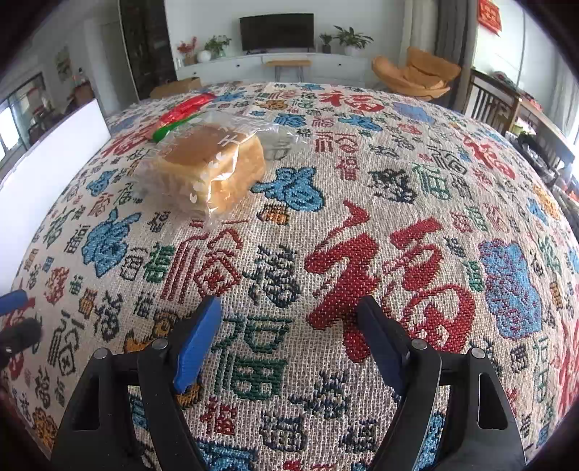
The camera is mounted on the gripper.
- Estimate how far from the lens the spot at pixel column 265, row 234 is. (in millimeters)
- Approximately 154 millimeters
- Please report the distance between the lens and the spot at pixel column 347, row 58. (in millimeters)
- Approximately 1820 millimeters
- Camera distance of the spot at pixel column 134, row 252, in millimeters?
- Approximately 148 millimeters
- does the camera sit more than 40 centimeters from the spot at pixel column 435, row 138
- No
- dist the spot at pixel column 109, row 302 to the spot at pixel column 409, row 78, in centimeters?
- Approximately 233.7 centimeters
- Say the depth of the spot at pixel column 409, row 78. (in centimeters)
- Approximately 139.9 centimeters
